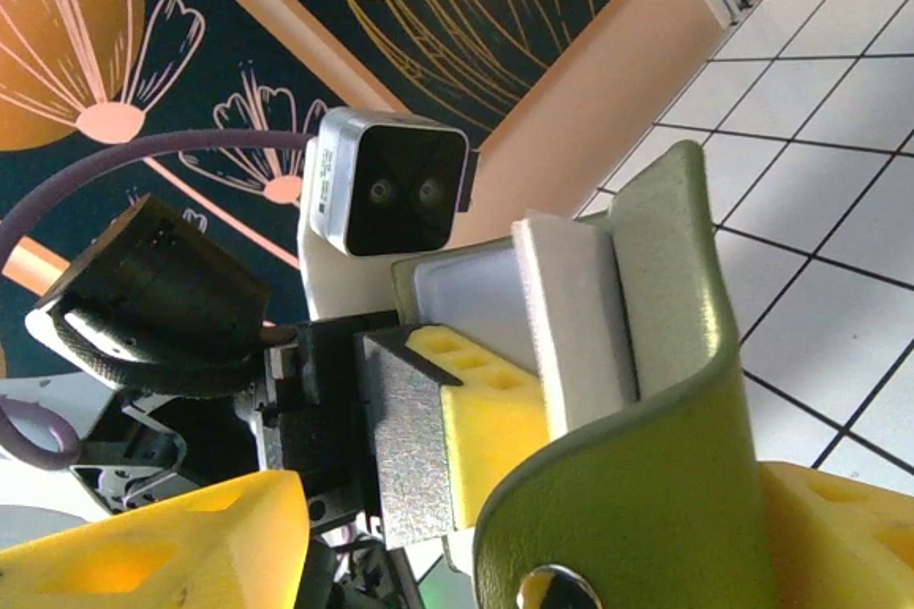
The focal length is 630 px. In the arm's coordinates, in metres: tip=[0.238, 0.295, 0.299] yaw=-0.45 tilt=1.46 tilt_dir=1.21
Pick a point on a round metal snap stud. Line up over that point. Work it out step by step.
Round metal snap stud: at (557, 606)
Where the gripper would land: below the image
Offset right in the image ≈ 0.009 m
Offset up in the image ≈ -0.021 m (measured parallel to the ground, though from here the point appears above the landing spot)
Image right, in the arm's axes = (cos(yaw), sin(yaw)) = (cos(-0.45), sin(-0.45)) = (0.900, -0.435)
Image up, in the arm's axes = (-sin(yaw), cos(yaw)) = (0.435, 0.900)
Move = offset right · image right + offset up · image up = 0.009 · (0.900, -0.435) + (-0.021) · (0.435, 0.900) = (-0.001, -0.023) m
Goal = tip + move = (0.238, 0.295) + (-0.001, -0.023) = (0.237, 0.272) m
Distance to move = √((-0.001)² + (-0.023)²) = 0.023 m
Lined up to begin with (within 0.02 m)? 0.023 ≥ 0.02, so no
